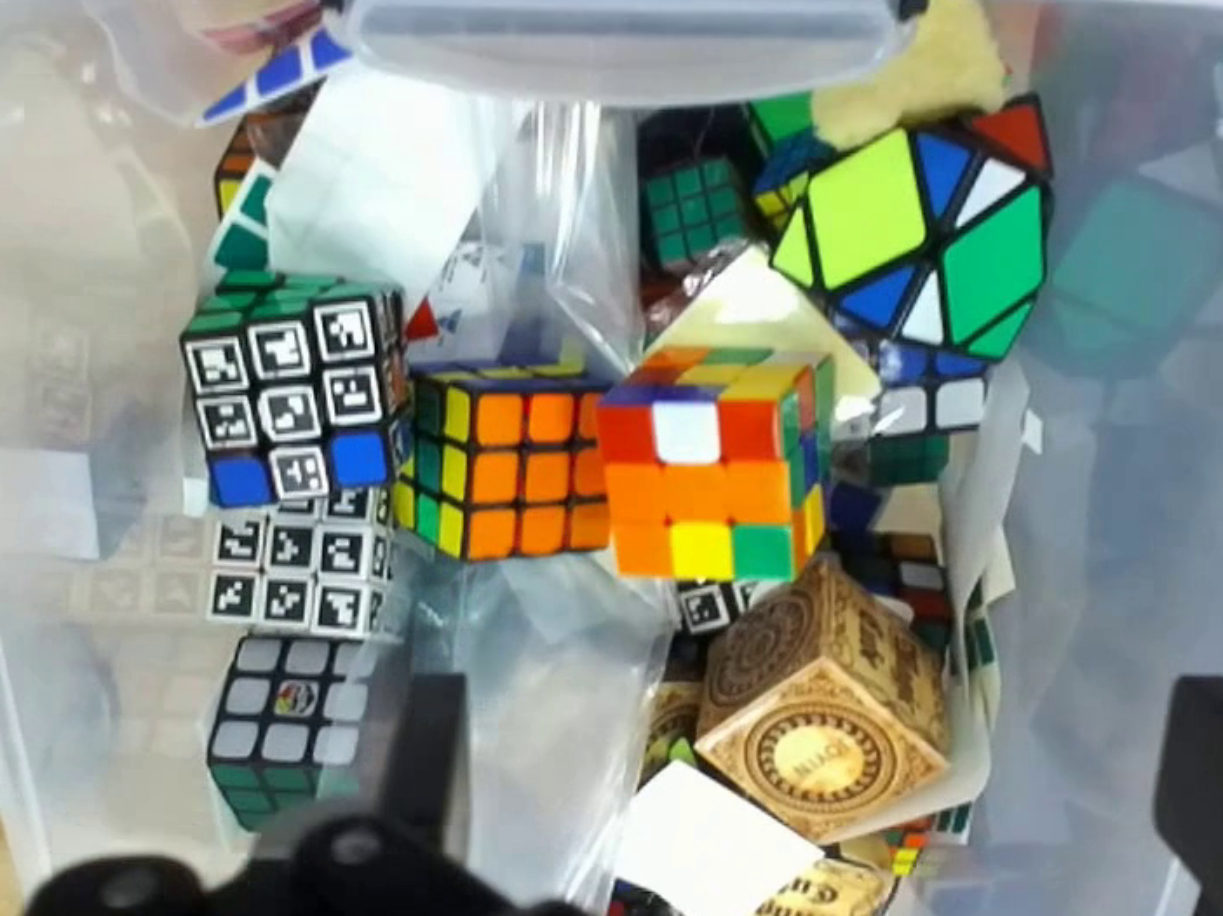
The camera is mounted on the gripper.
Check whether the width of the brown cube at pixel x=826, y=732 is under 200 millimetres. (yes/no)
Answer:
yes
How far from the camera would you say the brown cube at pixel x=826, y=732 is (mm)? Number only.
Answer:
402
